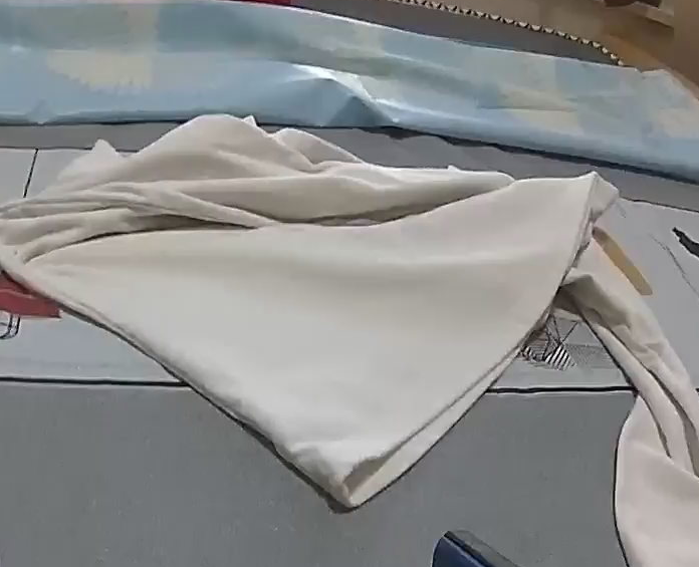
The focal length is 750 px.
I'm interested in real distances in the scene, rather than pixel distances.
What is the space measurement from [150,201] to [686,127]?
2.964 ft

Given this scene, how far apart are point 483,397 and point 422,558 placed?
14.8 cm

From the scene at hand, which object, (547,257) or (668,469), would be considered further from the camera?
(547,257)

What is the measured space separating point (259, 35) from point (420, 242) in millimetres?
429

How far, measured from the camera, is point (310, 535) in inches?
13.96

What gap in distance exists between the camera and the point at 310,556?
0.34 meters

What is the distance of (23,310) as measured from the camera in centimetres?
44.9

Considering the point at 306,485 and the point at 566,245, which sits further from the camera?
the point at 566,245

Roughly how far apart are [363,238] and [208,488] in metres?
0.29

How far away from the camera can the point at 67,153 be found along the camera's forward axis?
64.9 centimetres

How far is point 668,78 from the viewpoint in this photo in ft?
4.01

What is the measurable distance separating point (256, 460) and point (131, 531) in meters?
0.08

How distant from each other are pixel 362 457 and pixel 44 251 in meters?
0.27

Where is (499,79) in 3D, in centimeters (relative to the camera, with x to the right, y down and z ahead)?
(21.9, -29.0, 102.5)

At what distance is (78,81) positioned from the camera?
0.74 m

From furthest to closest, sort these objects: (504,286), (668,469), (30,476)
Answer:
(504,286) → (668,469) → (30,476)

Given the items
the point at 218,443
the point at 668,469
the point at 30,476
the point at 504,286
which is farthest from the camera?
the point at 504,286

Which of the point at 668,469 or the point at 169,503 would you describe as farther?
the point at 668,469

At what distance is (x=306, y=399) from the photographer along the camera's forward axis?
0.43 metres

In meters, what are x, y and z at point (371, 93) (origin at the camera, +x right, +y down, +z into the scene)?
(0.029, -0.218, 0.842)

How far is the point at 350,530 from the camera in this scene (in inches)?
14.27

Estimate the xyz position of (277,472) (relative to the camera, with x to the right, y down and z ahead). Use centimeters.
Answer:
(-3.7, 10.0, 38.6)

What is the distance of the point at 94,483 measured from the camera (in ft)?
1.14
